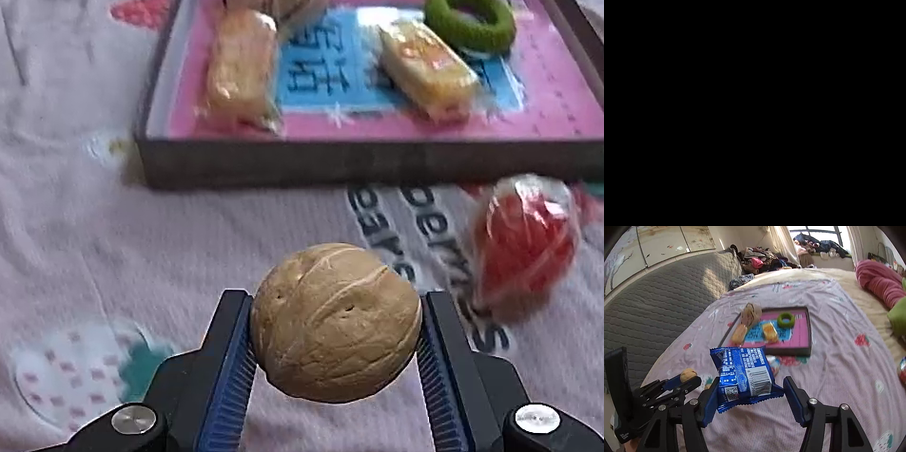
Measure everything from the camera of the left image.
the walnut at pixel column 335, row 335 est. width (metres): 0.032
the walnut at pixel column 335, row 335 depth (from camera) (metres): 0.101
